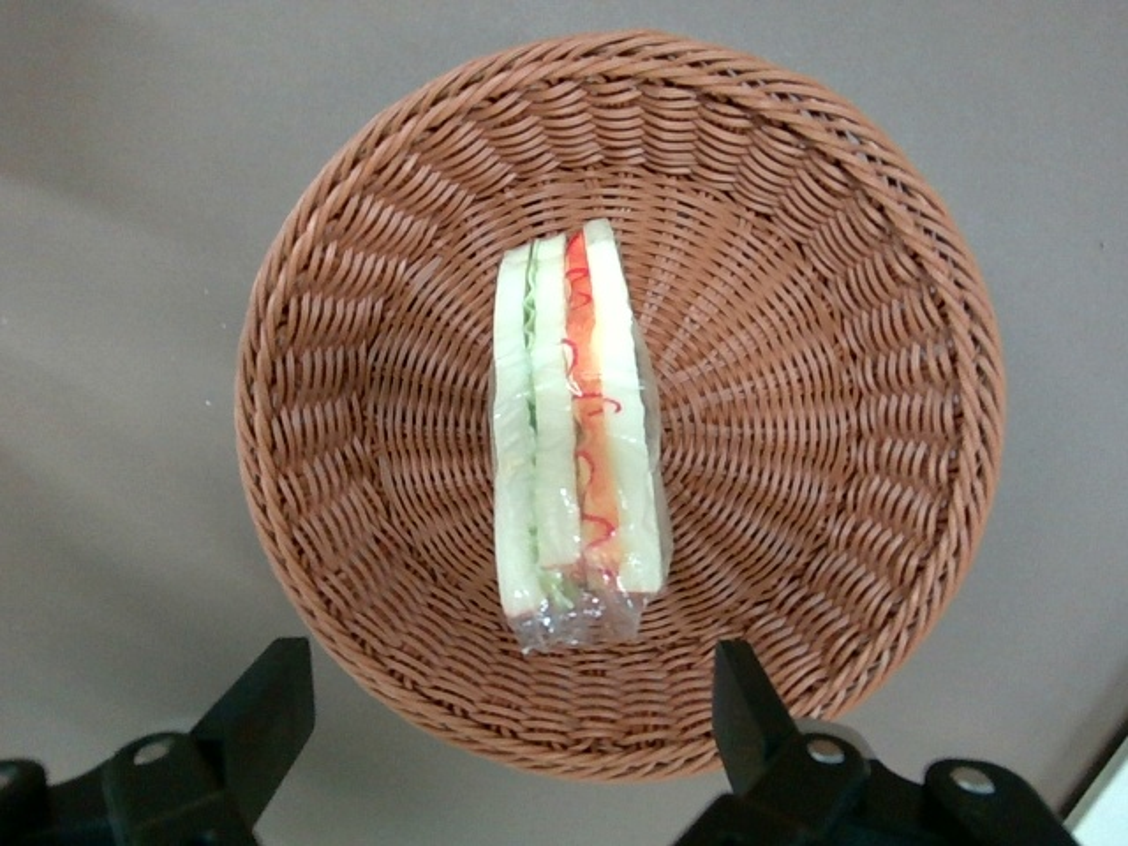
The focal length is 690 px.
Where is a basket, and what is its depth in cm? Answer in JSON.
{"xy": [846, 443], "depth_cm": 29.5}
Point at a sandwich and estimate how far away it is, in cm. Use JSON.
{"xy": [577, 432], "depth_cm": 21.1}
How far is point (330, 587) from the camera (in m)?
0.29
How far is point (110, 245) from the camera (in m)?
0.32
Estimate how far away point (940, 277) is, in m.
0.23
